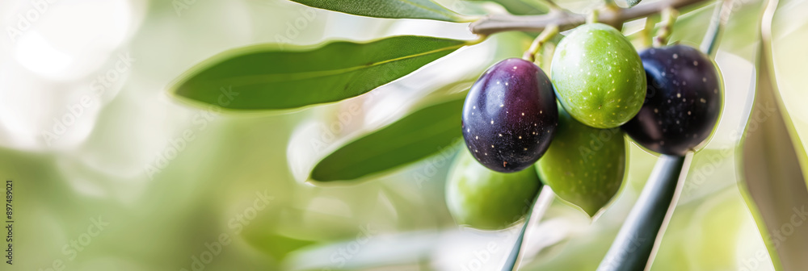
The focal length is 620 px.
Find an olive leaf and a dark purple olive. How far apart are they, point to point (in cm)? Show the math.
Olive leaf: pixel (306, 72), depth ≈ 13.5 cm
Dark purple olive: pixel (510, 115), depth ≈ 11.5 cm
Difference in the image plane ≈ 4.2 cm
Depth difference = 13.5 - 11.5 = 2.0 cm
Straight-line distance = √(difference in the image plane² + depth difference²) = √(4.2² + 2.0²) = 4.7 cm
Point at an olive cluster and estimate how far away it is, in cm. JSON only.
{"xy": [577, 122], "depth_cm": 12.9}
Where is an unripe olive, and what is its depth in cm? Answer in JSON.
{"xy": [598, 76], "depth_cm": 11.2}
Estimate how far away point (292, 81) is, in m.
0.14
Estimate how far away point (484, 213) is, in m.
0.15
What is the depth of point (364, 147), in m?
0.16
